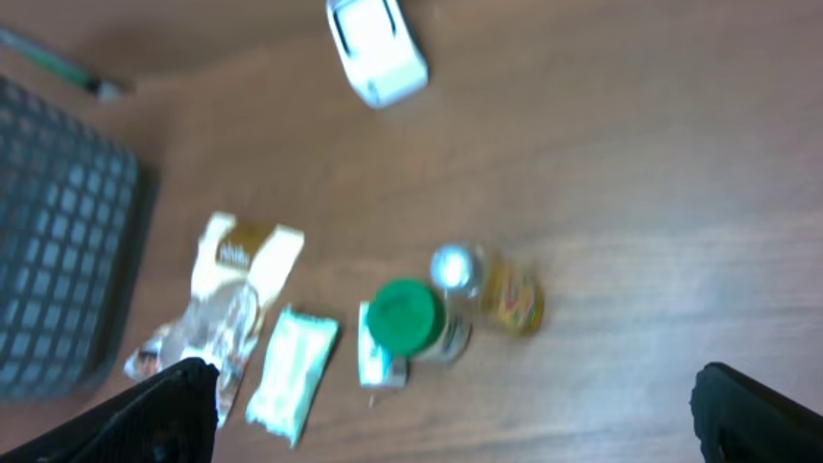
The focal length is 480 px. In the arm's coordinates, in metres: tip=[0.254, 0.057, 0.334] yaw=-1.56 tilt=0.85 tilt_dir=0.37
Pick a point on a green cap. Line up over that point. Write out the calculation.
Green cap: at (406, 316)
Spot straight below the gripper: (621, 384)
Gap right in the image: about -0.164 m
Gap up in the image: about 0.053 m
Image right, in the arm's axes = (cos(yaw), sin(yaw)) = (cos(-1.56), sin(-1.56)) = (0.011, -1.000)
Image up, in the arm's axes = (-sin(yaw), cos(yaw)) = (1.000, 0.011)
Move = gap right * image right + gap up * image up = -0.164 * (0.011, -1.000) + 0.053 * (1.000, 0.011) = (0.051, 0.165) m
Goal = tip + move = (0.254, 0.057) + (0.051, 0.165) = (0.305, 0.222) m
Distance to move = sqrt(0.051^2 + 0.165^2) = 0.173 m
Lined up already (within 0.02 m)? 0.173 >= 0.02, so no
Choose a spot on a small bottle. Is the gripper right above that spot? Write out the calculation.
Small bottle: at (475, 275)
Spot straight below the gripper: (621, 384)
Gap right in the image: about -0.075 m
Gap up in the image: about 0.069 m
Image right, in the arm's axes = (cos(yaw), sin(yaw)) = (cos(-1.56), sin(-1.56)) = (0.011, -1.000)
Image up, in the arm's axes = (-sin(yaw), cos(yaw)) = (1.000, 0.011)
Move = gap right * image right + gap up * image up = -0.075 * (0.011, -1.000) + 0.069 * (1.000, 0.011) = (0.068, 0.076) m
Goal = tip + move = (0.254, 0.057) + (0.068, 0.076) = (0.322, 0.133) m
Distance to move = sqrt(0.068^2 + 0.076^2) = 0.102 m
Lined up (within 0.02 m)? 0.102 >= 0.02, so no
